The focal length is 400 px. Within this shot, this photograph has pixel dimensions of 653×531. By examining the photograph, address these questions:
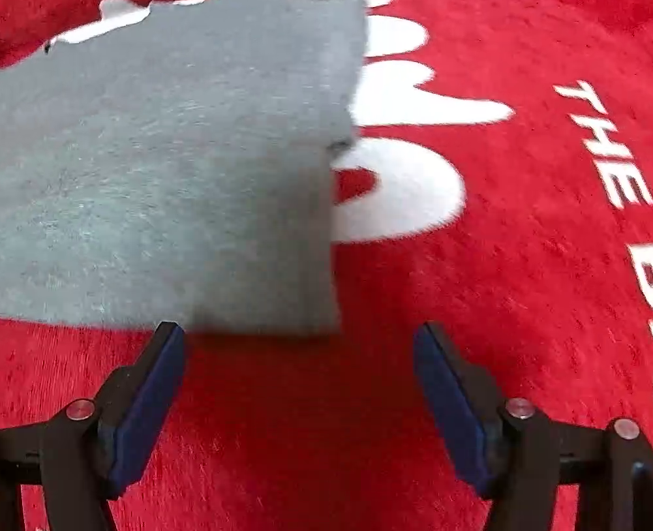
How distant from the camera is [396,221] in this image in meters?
0.15

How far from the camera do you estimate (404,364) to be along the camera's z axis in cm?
12.3

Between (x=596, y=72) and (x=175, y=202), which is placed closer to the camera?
(x=175, y=202)

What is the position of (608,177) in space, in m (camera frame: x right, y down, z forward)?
(0.132, -0.037, 0.150)

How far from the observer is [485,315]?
0.13 metres

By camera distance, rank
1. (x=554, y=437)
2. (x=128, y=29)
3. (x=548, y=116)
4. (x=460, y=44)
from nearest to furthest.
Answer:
(x=554, y=437), (x=548, y=116), (x=460, y=44), (x=128, y=29)

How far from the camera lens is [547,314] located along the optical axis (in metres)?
0.12

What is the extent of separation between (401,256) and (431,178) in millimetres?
38

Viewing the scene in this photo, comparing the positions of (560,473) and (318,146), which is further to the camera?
(318,146)

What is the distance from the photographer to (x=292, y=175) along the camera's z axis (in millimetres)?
155

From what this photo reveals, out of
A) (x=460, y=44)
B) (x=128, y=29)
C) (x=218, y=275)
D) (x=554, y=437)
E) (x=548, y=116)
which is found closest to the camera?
(x=554, y=437)

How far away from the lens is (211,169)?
15.7 cm

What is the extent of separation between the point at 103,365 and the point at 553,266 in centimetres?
16.9

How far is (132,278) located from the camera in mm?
140

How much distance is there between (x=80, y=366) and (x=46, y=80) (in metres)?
0.24

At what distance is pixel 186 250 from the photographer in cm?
14.3

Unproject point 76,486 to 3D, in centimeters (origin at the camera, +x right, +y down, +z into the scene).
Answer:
(-4.2, 4.0, 5.2)

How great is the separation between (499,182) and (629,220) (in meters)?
0.07

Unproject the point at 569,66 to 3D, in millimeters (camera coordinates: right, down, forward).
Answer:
(154, -118, 195)

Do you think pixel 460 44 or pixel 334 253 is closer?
pixel 334 253

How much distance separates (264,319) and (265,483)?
5.3 cm

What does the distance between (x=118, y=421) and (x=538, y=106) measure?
0.709 feet

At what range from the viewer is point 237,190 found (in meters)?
0.15
